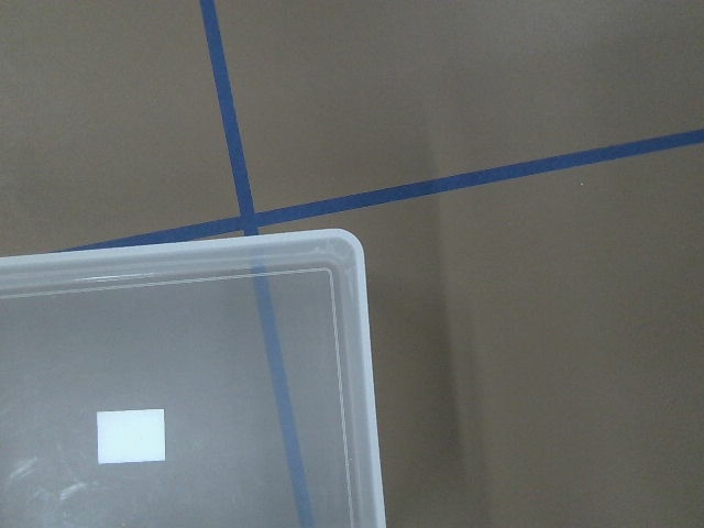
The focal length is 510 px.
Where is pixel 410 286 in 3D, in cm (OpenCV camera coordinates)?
(4.1, 1.4, 36.2)

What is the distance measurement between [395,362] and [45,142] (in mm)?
287

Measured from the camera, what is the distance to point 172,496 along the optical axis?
346 mm

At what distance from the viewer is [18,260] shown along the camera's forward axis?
258 mm

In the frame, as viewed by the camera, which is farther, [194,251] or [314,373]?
[314,373]

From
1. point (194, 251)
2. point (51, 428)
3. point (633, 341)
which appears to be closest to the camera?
point (194, 251)

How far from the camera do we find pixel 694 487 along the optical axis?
366 mm

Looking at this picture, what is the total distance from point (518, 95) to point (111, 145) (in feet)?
0.956

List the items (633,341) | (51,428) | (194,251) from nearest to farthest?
(194,251)
(51,428)
(633,341)

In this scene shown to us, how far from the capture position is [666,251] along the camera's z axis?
14.65 inches

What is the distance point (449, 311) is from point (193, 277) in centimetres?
18.0

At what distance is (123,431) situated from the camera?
1.134 feet

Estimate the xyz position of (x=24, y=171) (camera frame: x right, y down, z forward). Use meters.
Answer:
(-0.226, -0.066, 0.352)

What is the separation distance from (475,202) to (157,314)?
23.5 cm

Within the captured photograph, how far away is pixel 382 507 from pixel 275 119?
10.17 inches

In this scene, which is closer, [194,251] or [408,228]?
[194,251]

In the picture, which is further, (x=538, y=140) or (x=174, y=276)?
(x=538, y=140)

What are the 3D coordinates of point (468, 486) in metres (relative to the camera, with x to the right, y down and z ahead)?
(0.081, 0.154, 0.358)

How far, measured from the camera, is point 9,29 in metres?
0.355

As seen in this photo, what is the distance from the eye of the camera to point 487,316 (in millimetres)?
364

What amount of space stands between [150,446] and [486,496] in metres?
0.235

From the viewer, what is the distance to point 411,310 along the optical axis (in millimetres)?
362

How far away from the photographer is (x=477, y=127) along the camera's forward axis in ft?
1.211
